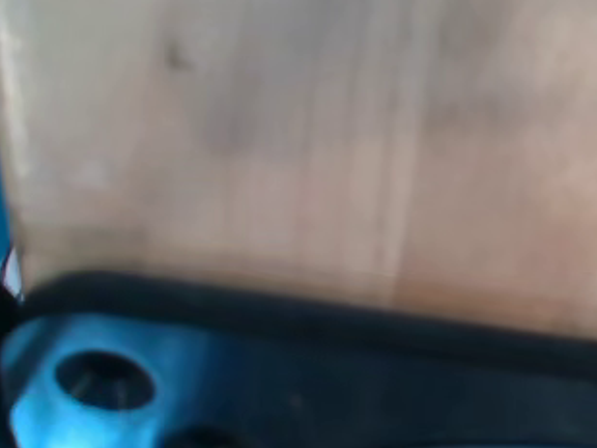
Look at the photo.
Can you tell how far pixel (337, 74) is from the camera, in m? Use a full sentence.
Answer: Pixel (337, 74) lies at roughly 0.115 meters from the camera.
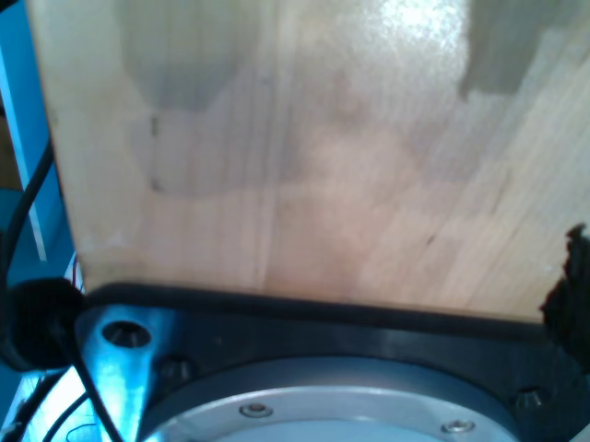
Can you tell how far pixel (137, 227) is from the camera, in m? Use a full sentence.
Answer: Pixel (137, 227) lies at roughly 0.123 meters from the camera.
